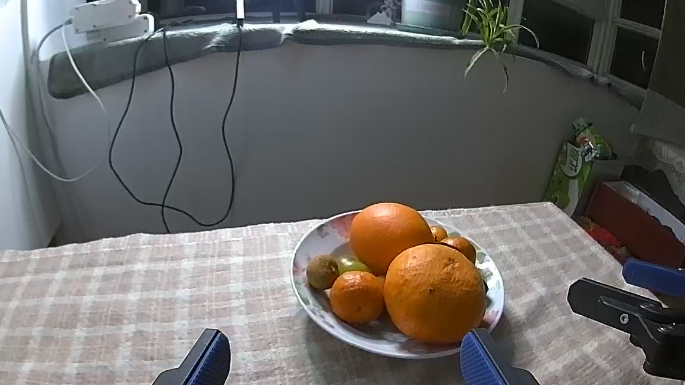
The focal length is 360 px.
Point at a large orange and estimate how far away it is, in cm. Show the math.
Position in the image: (383, 231)
Edge pixels: (355, 253), (417, 212)
Size in the image = √((417 − 355)² + (253 − 212)²) = 74 px
Actual size ≈ 6.2 cm
Distance = focal length × actual size ÷ size in the image = 360 × 6.2 ÷ 74 = 30.2 cm
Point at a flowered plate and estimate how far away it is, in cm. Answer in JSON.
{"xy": [380, 338], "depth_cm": 25.2}
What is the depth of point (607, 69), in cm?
155.8
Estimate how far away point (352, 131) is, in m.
0.658
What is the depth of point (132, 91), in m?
0.478
